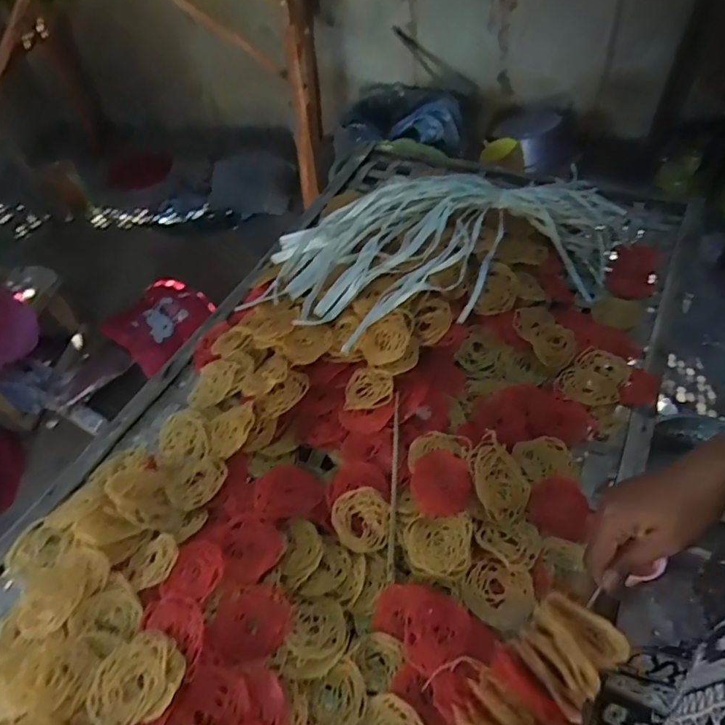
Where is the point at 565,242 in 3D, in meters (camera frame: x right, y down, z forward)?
(0.295, -0.174, 0.754)

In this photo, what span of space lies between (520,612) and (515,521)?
0.282 feet

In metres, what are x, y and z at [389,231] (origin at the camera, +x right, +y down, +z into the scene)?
(0.037, -0.173, 0.701)

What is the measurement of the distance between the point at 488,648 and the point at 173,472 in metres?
0.37

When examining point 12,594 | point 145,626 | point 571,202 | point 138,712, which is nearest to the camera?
point 138,712

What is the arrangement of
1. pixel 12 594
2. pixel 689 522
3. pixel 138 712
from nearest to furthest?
1. pixel 689 522
2. pixel 138 712
3. pixel 12 594

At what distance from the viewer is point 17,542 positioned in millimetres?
563

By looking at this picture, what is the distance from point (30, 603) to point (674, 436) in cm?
154.9

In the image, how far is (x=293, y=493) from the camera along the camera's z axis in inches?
21.45

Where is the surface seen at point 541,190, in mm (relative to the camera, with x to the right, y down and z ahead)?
(244, -232, 714)

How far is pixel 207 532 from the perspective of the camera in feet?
1.67

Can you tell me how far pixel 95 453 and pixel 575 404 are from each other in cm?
56.5

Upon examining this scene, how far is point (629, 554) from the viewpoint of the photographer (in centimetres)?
37.9

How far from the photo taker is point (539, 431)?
1.876ft

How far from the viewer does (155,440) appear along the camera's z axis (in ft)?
2.08

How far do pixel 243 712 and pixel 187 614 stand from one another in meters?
0.09

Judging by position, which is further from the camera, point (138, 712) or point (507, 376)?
point (507, 376)

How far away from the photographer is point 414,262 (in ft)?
2.14

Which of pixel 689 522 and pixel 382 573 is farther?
pixel 382 573

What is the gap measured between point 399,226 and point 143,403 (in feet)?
1.32

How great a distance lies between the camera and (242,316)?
0.74 metres

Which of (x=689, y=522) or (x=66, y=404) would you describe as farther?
(x=66, y=404)

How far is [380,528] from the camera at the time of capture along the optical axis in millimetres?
509
